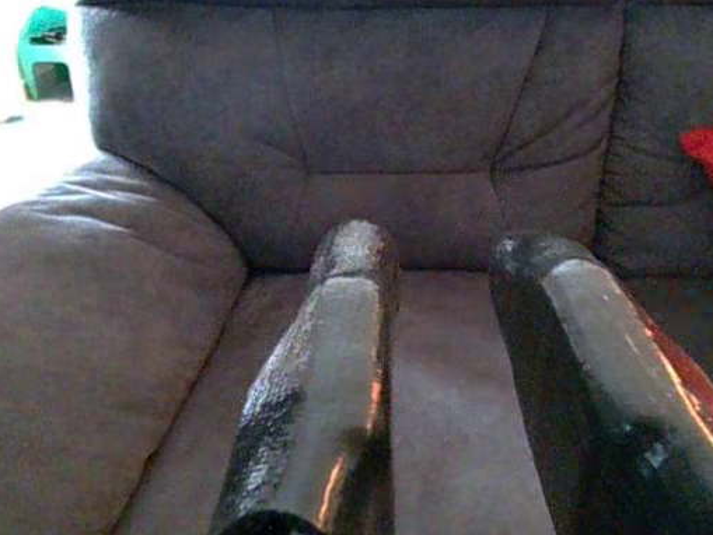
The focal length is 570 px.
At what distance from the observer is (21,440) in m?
0.40

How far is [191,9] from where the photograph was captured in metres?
0.64

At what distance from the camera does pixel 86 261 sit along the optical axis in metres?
0.54

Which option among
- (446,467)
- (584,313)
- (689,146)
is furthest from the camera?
(689,146)

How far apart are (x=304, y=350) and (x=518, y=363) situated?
0.04m

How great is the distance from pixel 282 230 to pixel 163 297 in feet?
0.57

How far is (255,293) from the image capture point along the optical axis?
68.0 cm

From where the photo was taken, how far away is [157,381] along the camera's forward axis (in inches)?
19.93

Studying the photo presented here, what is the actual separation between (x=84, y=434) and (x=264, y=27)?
45.5cm

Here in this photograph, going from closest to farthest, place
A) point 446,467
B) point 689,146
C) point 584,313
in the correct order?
point 584,313 → point 446,467 → point 689,146

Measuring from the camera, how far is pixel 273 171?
0.66 metres

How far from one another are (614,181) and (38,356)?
0.62m

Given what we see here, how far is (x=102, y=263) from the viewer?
54.3cm

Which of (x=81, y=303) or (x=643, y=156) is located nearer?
(x=81, y=303)

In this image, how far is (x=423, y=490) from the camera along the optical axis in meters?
0.43

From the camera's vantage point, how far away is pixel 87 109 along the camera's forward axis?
702 mm

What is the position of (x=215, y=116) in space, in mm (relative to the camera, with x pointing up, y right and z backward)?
(173, -162, -647)

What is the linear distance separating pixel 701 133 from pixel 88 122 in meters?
0.73

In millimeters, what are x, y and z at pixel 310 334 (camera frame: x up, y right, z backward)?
(-7, -5, -65)

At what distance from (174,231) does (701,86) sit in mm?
610

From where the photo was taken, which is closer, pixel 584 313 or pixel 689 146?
pixel 584 313

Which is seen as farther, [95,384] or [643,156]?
[643,156]

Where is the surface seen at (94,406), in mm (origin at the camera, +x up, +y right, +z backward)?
(-106, -201, -447)
